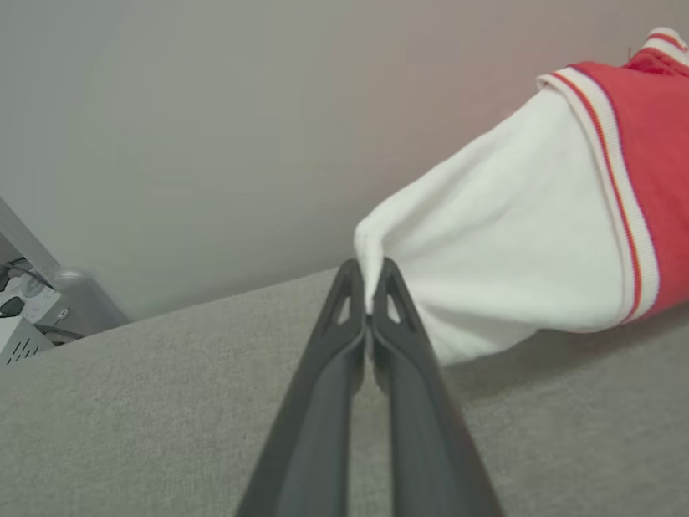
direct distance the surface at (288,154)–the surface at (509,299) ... 32 centimeters
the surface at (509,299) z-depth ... 13 centimeters
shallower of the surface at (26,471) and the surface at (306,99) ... The surface at (26,471)
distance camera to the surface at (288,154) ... 41 centimeters
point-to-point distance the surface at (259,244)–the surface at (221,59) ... 21 centimeters
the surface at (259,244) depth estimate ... 49 centimeters
